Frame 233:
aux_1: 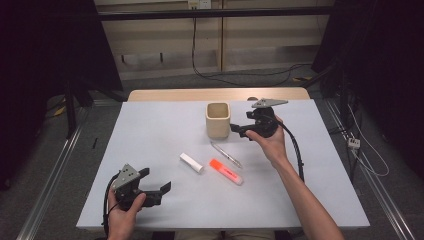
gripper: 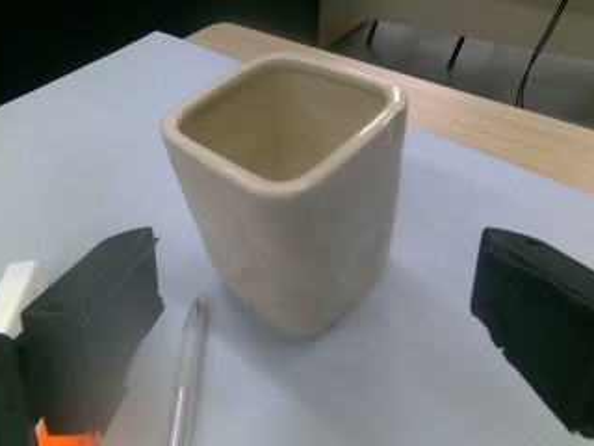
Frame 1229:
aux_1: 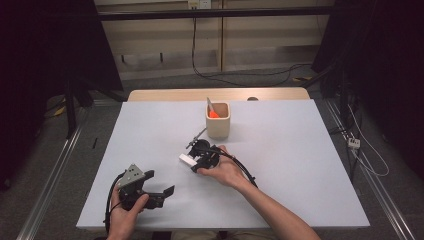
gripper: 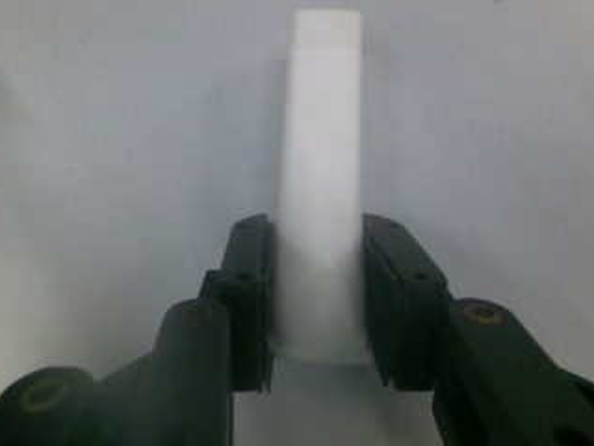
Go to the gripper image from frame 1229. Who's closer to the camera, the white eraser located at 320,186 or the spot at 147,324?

white eraser located at 320,186

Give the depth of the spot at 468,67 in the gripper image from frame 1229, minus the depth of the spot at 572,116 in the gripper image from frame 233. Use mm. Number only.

-1271

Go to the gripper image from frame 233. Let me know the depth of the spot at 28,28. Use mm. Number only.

707

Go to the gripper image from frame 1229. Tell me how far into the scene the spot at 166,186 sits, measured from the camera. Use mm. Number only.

119

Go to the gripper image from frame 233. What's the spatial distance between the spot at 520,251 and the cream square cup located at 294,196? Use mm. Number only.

67

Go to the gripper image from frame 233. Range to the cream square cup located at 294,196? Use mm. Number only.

130

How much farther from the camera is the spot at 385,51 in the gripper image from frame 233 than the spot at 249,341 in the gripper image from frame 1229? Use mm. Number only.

1803

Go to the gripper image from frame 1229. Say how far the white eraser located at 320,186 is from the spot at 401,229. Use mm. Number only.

19

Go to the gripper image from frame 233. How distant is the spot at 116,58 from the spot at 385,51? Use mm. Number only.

1646

